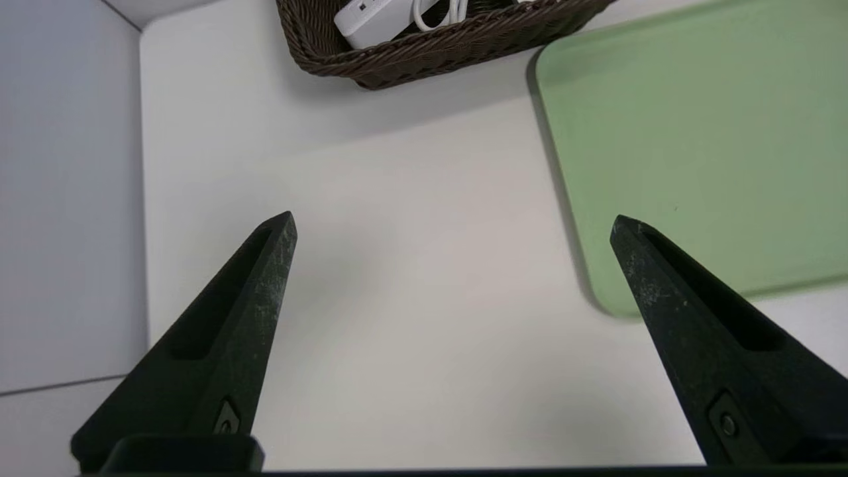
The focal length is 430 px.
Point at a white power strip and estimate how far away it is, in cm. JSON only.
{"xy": [372, 20], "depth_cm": 38.1}
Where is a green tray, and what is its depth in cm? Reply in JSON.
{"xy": [696, 95], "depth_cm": 38.3}
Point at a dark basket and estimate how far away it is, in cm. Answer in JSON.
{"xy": [505, 28], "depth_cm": 32.8}
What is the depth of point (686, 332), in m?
0.090
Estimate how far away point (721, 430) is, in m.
0.079
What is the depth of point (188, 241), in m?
0.446
